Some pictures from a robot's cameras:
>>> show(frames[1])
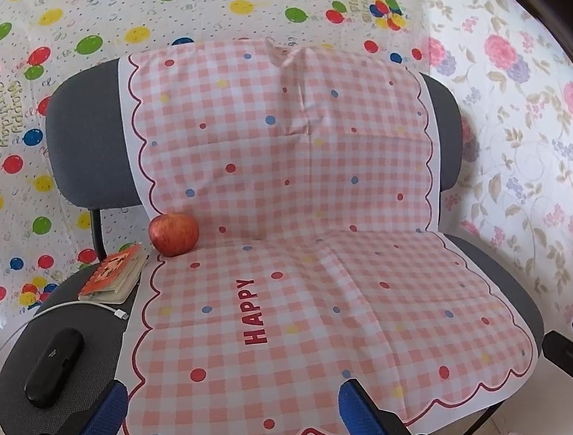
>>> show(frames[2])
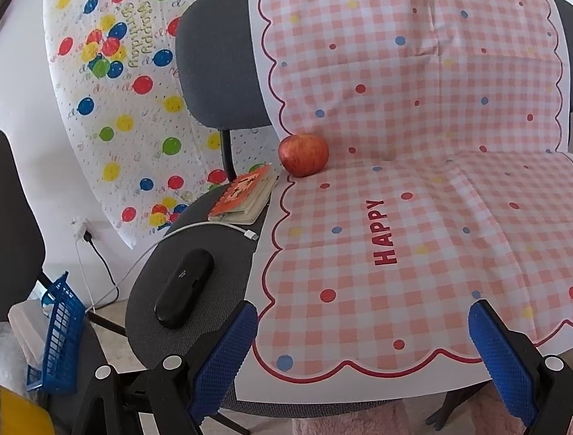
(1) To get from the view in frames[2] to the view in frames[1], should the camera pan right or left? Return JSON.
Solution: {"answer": "right"}
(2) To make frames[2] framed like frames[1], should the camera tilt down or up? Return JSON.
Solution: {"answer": "up"}
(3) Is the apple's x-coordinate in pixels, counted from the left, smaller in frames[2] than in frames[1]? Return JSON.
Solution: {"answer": "no"}
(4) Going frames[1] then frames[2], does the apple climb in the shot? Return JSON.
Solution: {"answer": "yes"}
